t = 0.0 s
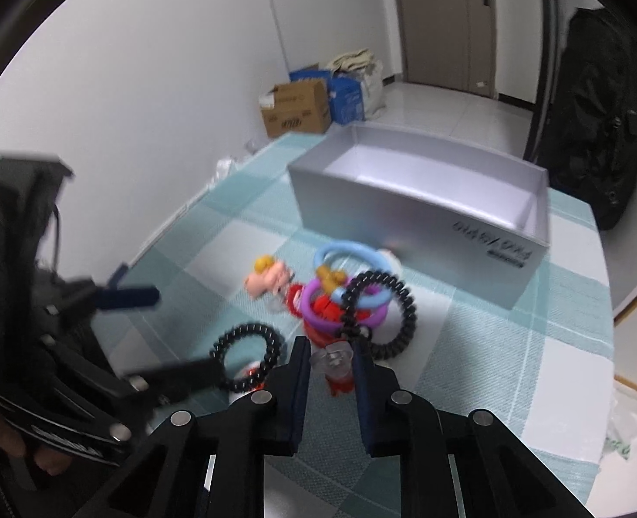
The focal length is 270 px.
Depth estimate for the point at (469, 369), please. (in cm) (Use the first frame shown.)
The estimated depth of the point at (469, 369) from the camera is 12.9 centimetres.
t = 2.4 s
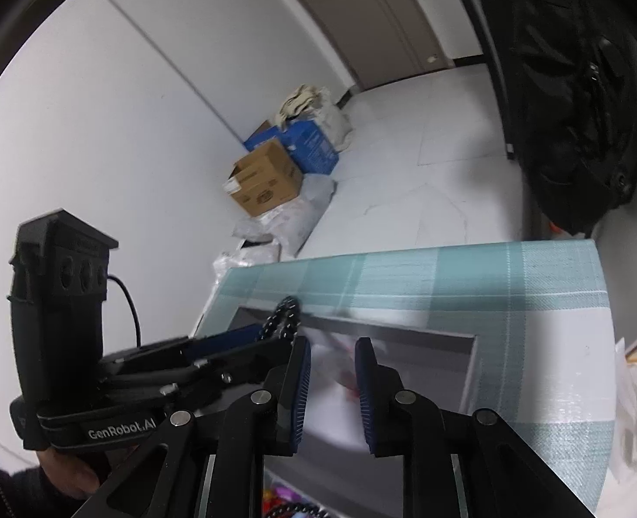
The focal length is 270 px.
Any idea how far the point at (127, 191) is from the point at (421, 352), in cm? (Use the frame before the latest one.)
The point at (421, 352) lies at a distance from the point at (127, 191) of about 102.4 centimetres.
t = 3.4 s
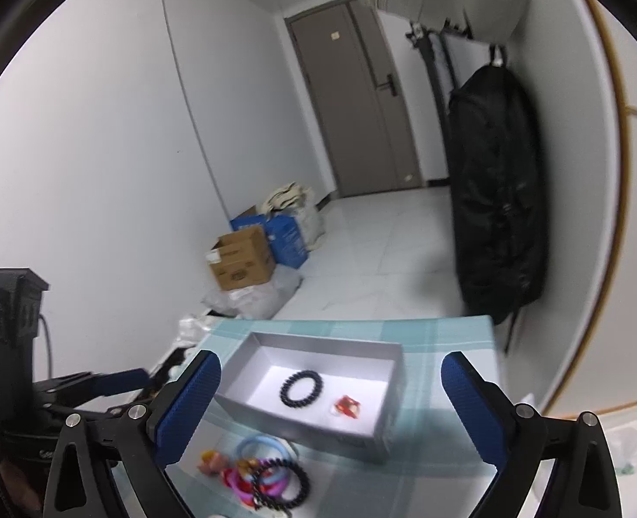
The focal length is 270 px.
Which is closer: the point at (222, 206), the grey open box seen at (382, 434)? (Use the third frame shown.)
Of the grey open box seen at (382, 434) and the point at (222, 206), the one nearer the lens is the grey open box seen at (382, 434).
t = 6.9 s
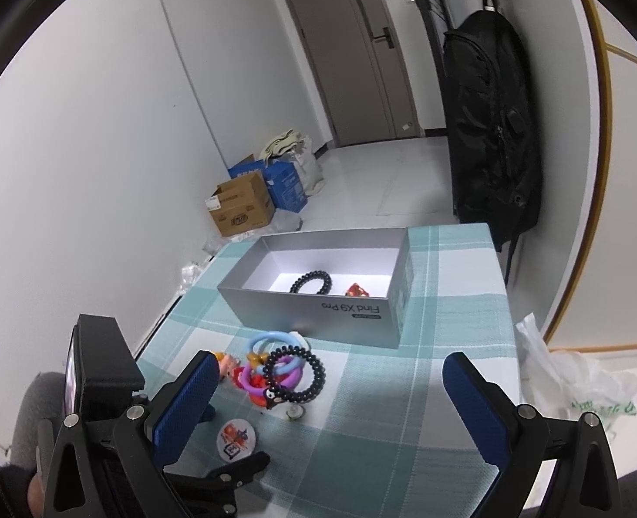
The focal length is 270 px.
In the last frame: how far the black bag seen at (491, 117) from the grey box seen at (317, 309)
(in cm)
The distance from the black bag seen at (491, 117) to the grey box seen at (317, 309) is 37.4 centimetres.
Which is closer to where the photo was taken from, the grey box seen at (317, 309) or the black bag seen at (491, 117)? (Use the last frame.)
Out of the grey box seen at (317, 309) and the black bag seen at (491, 117), closest to the camera is the grey box.
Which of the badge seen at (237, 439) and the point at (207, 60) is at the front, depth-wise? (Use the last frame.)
Of the two, the badge seen at (237, 439) and the point at (207, 60), the one nearest the camera is the badge seen at (237, 439).
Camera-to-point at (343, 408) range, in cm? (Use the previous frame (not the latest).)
From the look of it, the point at (343, 408) is 23.2 centimetres from the camera.
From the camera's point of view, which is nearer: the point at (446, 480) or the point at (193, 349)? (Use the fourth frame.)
In the depth comparison of the point at (446, 480) and the point at (193, 349), the closer one is the point at (446, 480).
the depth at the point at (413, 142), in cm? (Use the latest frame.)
The point at (413, 142) lies at roughly 209.7 centimetres from the camera.
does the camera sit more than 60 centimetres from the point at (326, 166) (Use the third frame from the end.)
yes
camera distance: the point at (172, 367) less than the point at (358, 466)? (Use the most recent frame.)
no
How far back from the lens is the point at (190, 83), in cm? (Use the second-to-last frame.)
The point at (190, 83) lies at roughly 113.7 centimetres from the camera.
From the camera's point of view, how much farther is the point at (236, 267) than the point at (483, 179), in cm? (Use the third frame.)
Taking the point at (483, 179) as the reference, the point at (236, 267) is farther away by 88.0 centimetres.
